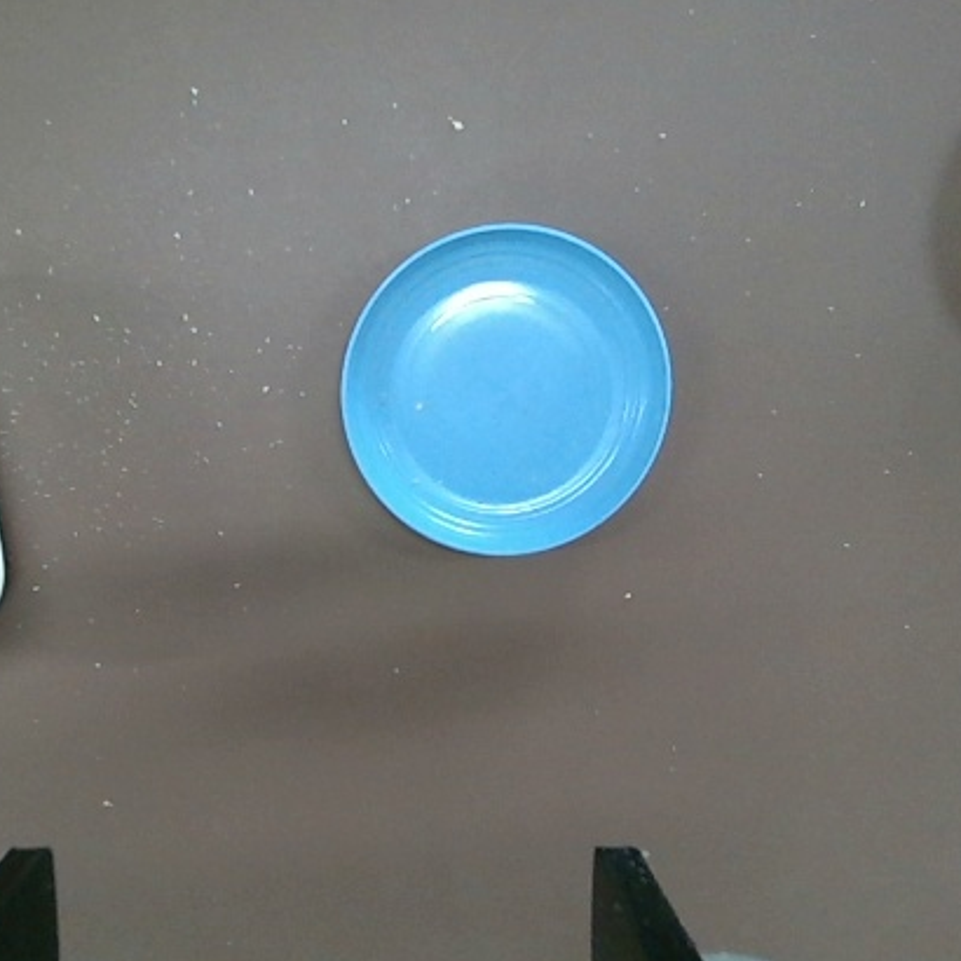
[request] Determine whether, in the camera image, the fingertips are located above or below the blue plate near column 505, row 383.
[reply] The fingertips appear below the blue plate near column 505, row 383 in the camera image.
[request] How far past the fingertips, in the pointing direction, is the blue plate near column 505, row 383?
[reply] About 40 cm, forward only.
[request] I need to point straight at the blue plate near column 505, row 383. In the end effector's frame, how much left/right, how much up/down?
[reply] It's 8 cm right and 11 cm up.
